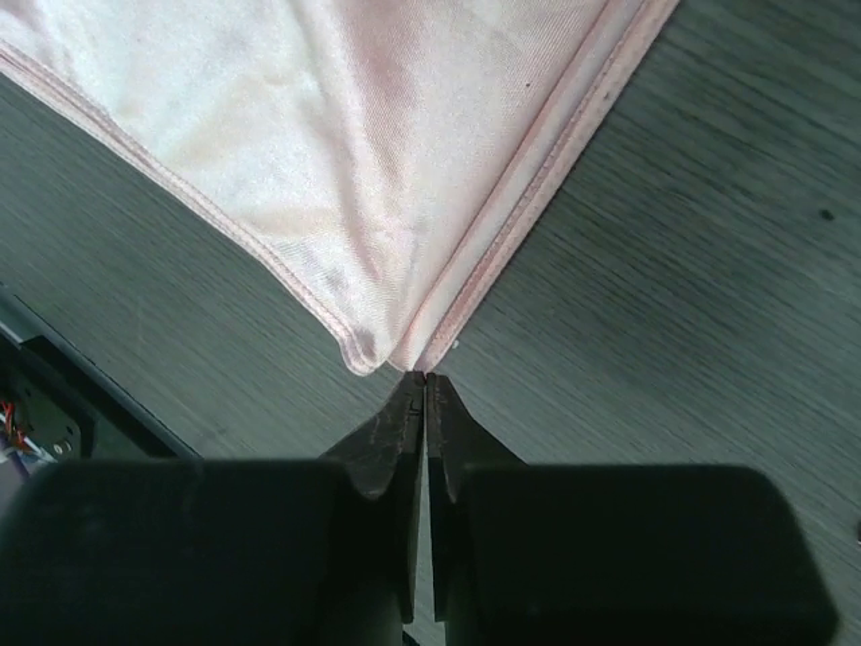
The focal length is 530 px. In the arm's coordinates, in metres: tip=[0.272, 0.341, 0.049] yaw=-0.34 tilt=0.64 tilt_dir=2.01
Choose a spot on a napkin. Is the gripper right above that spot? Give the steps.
Napkin: pixel (390, 162)
Where the gripper would land: (469, 340)
Offset right in the image ≈ -0.024 m
Offset up in the image ≈ 0.056 m
Image right, in the arm's axes = (cos(yaw), sin(yaw)) = (cos(-0.34), sin(-0.34)) = (0.943, -0.333)
Image up, in the arm's axes = (-sin(yaw), cos(yaw)) = (0.333, 0.943)
Move = offset right × image right + offset up × image up = -0.024 × (0.943, -0.333) + 0.056 × (0.333, 0.943) = (-0.004, 0.061) m
Goal = tip + move = (0.272, 0.341) + (-0.004, 0.061) = (0.268, 0.402) m
Length of the move = √((-0.004)² + 0.061²) = 0.061 m
Lined up (within 0.02 m)? 0.061 ≥ 0.02, so no
